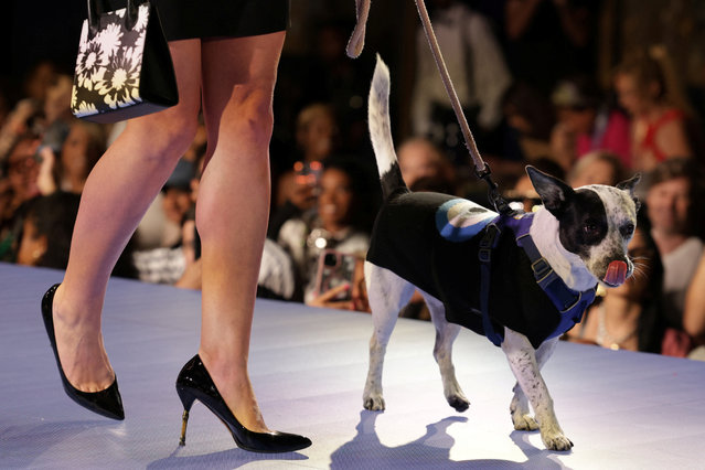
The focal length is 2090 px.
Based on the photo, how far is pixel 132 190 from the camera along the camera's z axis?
14.0ft

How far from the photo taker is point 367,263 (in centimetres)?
546

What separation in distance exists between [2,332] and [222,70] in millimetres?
3152

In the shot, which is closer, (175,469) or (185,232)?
(175,469)

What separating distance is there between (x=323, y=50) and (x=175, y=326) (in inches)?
85.2

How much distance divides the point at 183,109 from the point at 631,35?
372cm

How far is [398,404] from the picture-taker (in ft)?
17.5

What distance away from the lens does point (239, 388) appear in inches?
160

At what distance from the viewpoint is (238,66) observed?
13.4 ft

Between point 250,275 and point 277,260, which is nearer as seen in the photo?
point 250,275

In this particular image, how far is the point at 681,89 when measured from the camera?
24.1 feet

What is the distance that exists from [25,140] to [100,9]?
7754 mm

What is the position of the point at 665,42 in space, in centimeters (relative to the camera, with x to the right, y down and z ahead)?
(111, -68, 742)

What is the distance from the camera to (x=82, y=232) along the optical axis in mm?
4402

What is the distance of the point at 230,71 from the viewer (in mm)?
4105

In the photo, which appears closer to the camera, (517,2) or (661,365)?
(661,365)

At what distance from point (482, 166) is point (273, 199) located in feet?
14.7

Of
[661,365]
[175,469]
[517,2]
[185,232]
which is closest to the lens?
[175,469]

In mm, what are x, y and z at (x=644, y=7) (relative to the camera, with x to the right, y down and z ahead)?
(1053, -820, 7516)

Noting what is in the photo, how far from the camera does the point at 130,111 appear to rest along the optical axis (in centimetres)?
380

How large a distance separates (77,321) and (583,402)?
1570 millimetres

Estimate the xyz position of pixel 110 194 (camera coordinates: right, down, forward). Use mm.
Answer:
(-496, -83, 4281)

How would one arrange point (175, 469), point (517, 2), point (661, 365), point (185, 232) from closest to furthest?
point (175, 469) → point (661, 365) → point (517, 2) → point (185, 232)
